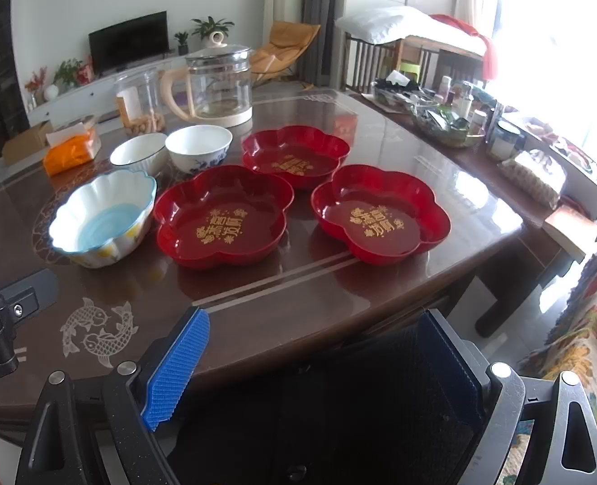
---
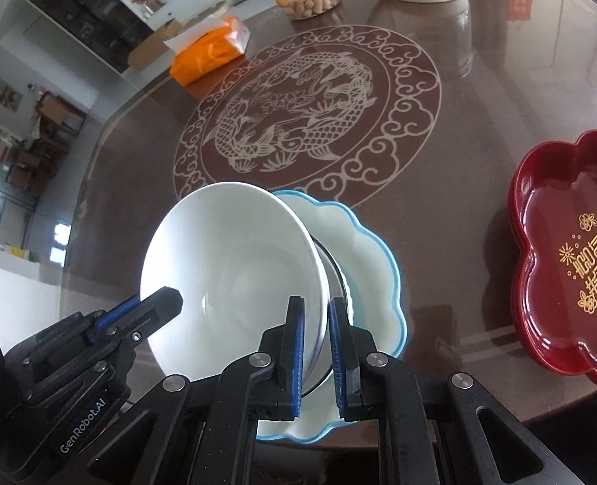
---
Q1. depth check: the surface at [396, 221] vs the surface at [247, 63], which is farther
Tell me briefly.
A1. The more distant is the surface at [247, 63].

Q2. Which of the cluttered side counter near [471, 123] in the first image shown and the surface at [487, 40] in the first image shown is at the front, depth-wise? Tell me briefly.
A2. Looks like the cluttered side counter near [471, 123] in the first image shown.

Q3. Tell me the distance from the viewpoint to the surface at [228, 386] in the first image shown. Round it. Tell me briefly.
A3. Estimated at 9 in.

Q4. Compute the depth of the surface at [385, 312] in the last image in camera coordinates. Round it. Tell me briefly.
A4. About 6 in.

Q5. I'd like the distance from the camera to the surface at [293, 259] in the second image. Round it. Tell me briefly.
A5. Somewhere near 6 in.

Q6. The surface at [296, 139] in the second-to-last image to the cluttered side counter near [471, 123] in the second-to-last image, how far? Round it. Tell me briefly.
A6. Somewhere around 26 in.

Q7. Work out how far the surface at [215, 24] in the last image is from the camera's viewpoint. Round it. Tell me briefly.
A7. Around 14 in.

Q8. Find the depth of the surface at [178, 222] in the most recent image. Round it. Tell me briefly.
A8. Depth: 6 in.

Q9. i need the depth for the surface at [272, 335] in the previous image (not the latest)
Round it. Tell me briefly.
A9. The surface at [272, 335] in the previous image (not the latest) sits about 10 in away.

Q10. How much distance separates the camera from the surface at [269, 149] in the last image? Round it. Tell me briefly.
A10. 12 in, roughly.

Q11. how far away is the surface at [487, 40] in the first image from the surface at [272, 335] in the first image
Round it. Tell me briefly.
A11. Straight line: 115 in.

